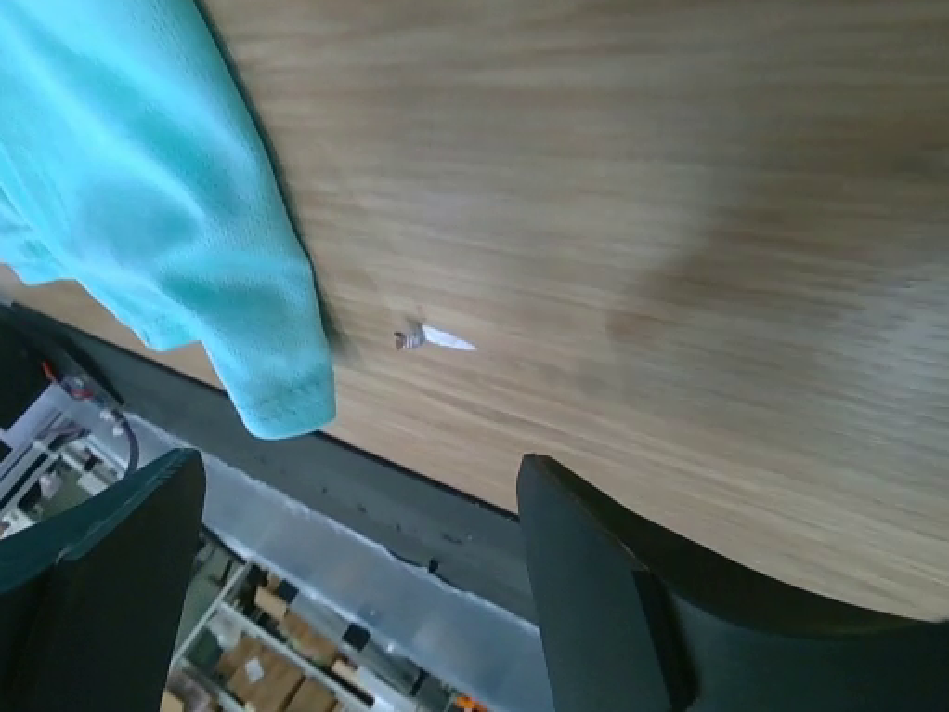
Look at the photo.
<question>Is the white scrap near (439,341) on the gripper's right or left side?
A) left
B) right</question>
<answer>B)</answer>
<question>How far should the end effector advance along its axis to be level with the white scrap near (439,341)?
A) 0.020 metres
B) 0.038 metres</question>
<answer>B)</answer>
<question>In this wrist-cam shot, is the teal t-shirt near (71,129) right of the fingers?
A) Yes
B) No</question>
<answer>B)</answer>
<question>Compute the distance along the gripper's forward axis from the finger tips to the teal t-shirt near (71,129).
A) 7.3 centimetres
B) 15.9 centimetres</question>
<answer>A)</answer>
